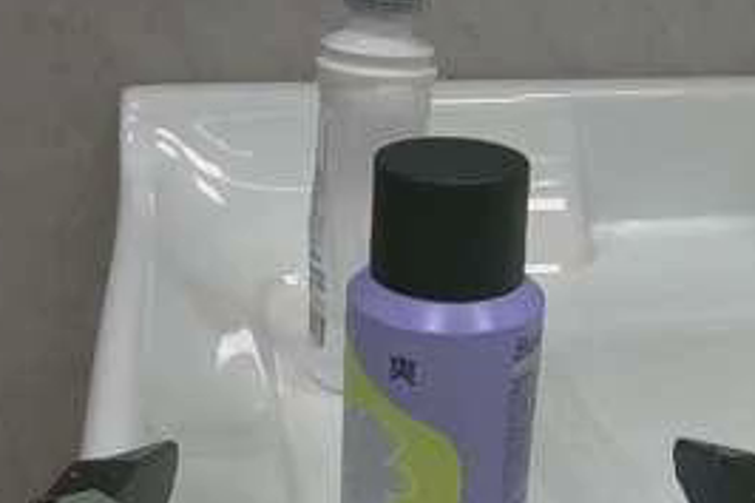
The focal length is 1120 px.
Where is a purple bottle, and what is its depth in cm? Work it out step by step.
Pixel: (441, 365)
Endpoints: (344, 347), (540, 351)
Size in the image = √((540 − 344)² + (351 − 347)²) = 196 px
Real size ≈ 4.2 cm
Distance from the camera = focal length × real size ÷ size in the image = 1120 × 4.2 ÷ 196 = 24.0 cm
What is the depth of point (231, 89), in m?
0.520
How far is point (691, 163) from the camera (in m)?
0.552
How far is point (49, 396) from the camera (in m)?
0.569
